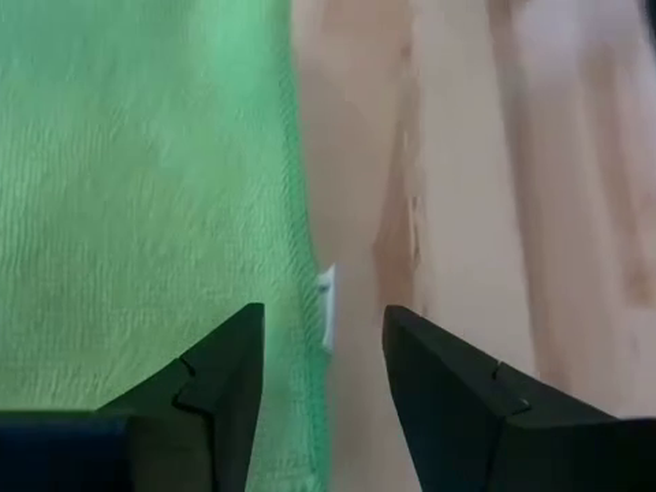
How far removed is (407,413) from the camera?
0.091m

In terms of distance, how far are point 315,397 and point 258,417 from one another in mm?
15

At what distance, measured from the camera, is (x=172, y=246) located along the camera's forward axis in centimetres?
10.6

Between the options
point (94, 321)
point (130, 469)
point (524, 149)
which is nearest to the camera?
point (130, 469)

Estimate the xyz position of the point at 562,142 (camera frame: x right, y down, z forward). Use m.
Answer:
(0.080, -0.036, 0.159)

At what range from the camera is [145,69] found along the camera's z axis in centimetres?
11.6

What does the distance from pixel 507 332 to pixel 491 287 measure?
14mm

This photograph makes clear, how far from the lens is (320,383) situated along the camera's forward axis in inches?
4.31

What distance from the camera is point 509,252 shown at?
13.9 cm

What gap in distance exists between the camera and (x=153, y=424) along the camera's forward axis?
0.121 feet

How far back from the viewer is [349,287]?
119 millimetres

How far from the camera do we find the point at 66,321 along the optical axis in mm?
94

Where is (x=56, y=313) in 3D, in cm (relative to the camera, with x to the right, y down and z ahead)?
(-6.0, 1.5, 9.3)

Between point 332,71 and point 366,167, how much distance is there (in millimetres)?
32

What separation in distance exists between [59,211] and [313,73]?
8.1cm

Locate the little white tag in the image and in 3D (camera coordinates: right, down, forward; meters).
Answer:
(328,301), at (0.000, 0.014, 0.116)

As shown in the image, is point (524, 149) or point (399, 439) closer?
point (399, 439)

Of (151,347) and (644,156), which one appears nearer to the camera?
(151,347)
